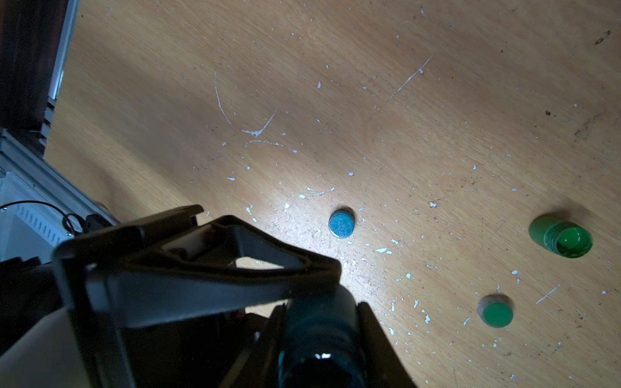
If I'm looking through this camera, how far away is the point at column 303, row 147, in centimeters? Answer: 27.8cm
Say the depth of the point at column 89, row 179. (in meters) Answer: 0.360m
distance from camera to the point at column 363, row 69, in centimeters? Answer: 24.9cm
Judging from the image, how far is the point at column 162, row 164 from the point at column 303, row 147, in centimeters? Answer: 22.2cm
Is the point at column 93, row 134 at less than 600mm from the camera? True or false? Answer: true
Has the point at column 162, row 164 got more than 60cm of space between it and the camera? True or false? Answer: false
